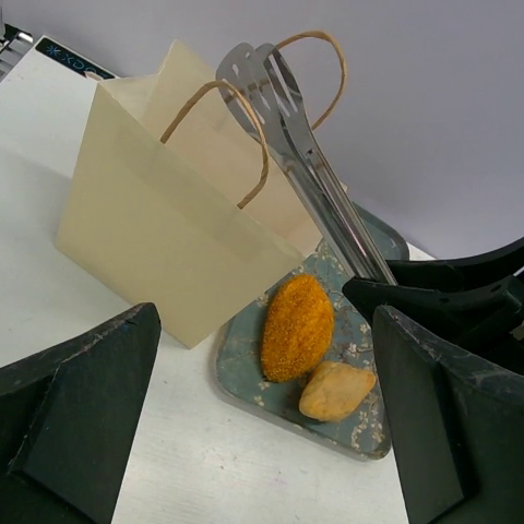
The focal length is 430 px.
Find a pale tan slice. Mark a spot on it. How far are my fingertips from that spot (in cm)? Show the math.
Where the fingertips would meet: at (263, 314), depth ~ 14.9 cm
Pale tan slice: at (336, 388), depth ~ 57.8 cm
Forward = object depth - fingertip depth = 57.8 - 14.9 = 42.9 cm
Right of the fingertips ~ 8.3 cm
Down from the fingertips ~ 14.8 cm
Straight-line distance = sqrt(forward**2 + right**2 + down**2) = sqrt(42.9**2 + 8.3**2 + 14.8**2) = 46.1 cm
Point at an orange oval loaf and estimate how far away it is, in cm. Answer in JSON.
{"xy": [298, 332], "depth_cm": 58.2}
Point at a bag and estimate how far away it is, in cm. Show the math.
Position in the image: (154, 224)
Opposite edges: (92, 101), (243, 307)
Apparent size = sqrt((243 - 92)**2 + (307 - 101)**2) = 255 px
Actual size ~ 22.7 cm
Depth = focal length * actual size / apparent size = 430 * 22.7 / 255 = 38.3 cm
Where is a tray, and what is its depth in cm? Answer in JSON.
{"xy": [360, 433], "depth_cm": 63.4}
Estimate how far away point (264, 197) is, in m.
0.46
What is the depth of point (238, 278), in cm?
40.5
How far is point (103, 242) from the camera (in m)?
0.47
